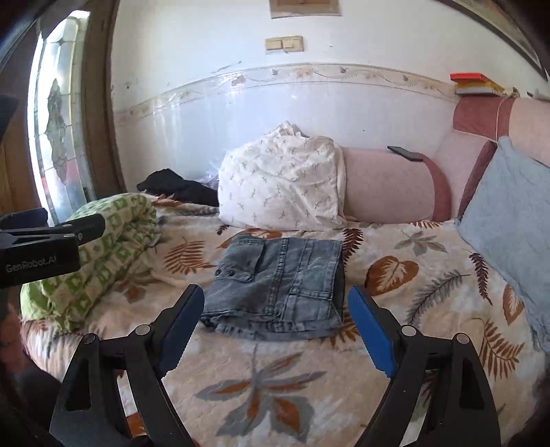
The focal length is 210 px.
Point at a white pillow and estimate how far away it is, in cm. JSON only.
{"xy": [285, 180], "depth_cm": 57.4}
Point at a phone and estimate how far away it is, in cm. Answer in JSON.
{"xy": [396, 149], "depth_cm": 70.4}
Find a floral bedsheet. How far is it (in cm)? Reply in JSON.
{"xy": [243, 393], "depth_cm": 20.7}
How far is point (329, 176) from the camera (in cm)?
60.6
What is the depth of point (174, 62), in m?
0.752
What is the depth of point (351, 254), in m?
0.469
